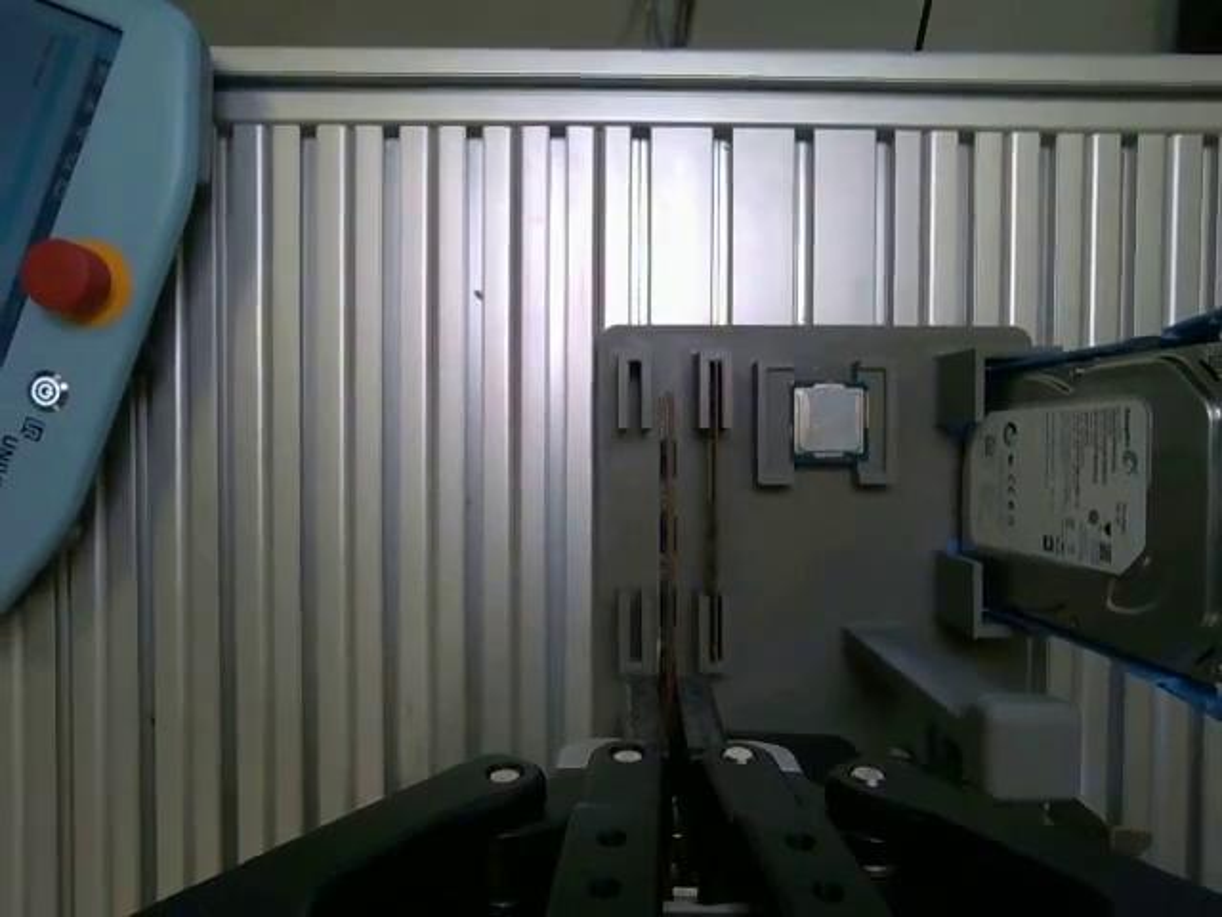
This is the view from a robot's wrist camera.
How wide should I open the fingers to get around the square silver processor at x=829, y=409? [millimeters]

34

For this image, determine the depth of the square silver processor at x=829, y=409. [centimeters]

34.4

